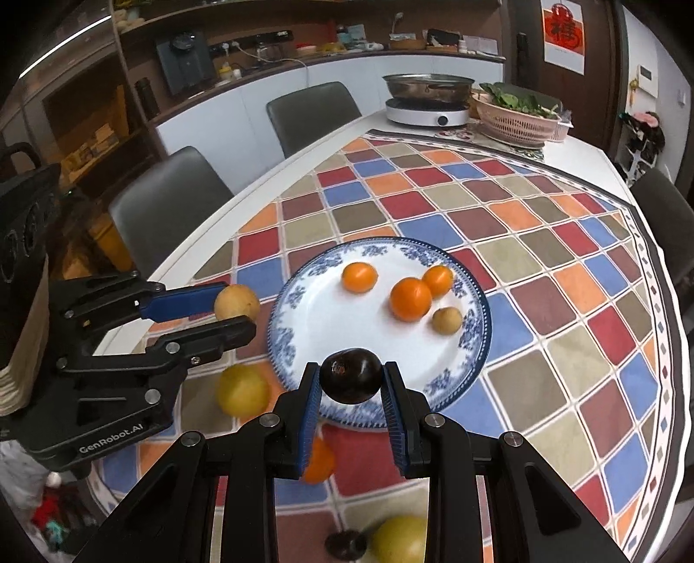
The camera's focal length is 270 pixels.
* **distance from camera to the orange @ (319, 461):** 15.8 cm
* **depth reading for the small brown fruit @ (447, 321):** 22.5 cm
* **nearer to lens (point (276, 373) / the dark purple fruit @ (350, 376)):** The dark purple fruit @ (350, 376)
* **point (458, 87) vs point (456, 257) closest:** Point (456, 257)
